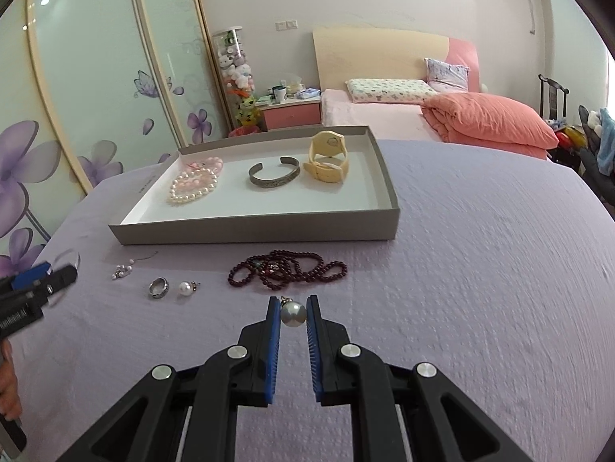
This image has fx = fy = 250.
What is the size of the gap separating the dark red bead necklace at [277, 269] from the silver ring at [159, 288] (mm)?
63 mm

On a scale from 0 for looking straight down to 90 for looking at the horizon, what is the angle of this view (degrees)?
47 deg

